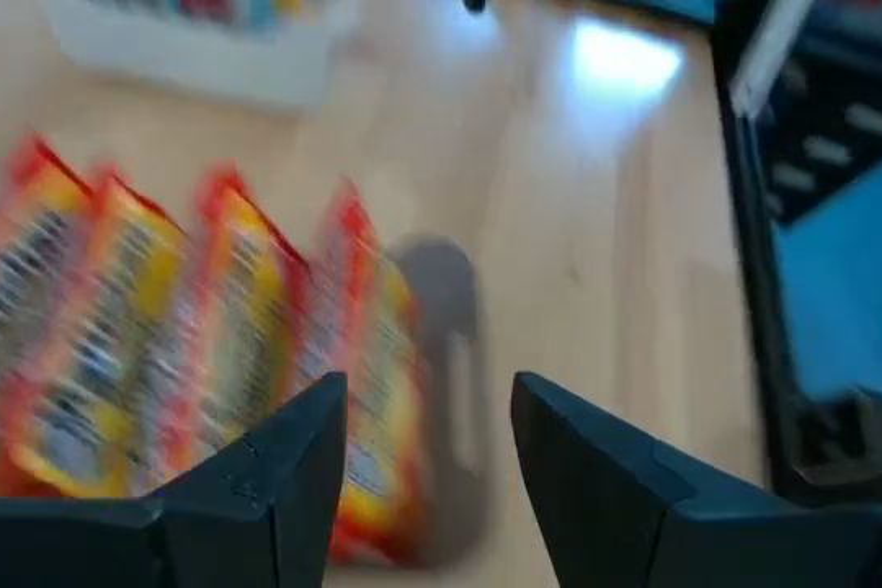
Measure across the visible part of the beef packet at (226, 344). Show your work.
Actual size ~ 4.6 cm
Edges: (169, 327), (290, 365)
Size in pixels = sqrt((290 - 169)**2 + (365 - 327)**2) = 127 px
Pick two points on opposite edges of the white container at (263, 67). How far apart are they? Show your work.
Actual size ~ 17.9 cm
Edges: (67, 54), (330, 54)
Size in pixels = 330 - 67 = 263 px
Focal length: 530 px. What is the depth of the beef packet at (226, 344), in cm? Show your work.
Distance = focal length * actual size / size in pixels = 530 * 4.6 / 127 = 19.2 cm
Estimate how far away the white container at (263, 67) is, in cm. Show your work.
Distance = focal length * actual size / size in pixels = 530 * 17.9 / 263 = 36.1 cm
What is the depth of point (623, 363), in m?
0.323
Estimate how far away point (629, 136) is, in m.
0.434
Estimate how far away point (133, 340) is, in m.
0.181
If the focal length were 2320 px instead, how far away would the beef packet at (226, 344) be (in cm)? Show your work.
Distance = focal length * actual size / size in pixels = 2320 * 4.6 / 127 = 84.0 cm
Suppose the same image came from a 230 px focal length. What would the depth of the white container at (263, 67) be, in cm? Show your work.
Distance = focal length * actual size / size in pixels = 230 * 17.9 / 263 = 15.7 cm
